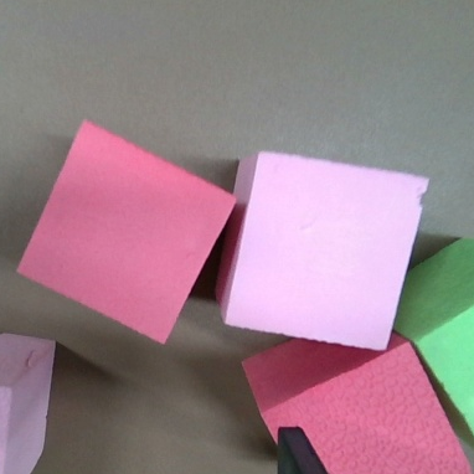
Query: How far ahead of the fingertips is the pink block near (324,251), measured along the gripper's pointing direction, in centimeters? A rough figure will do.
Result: Roughly 1 cm.
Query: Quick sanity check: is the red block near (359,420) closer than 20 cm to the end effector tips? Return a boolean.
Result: true
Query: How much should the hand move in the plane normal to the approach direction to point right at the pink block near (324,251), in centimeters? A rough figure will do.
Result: It's 6 cm right and 6 cm up in the gripper's frame.
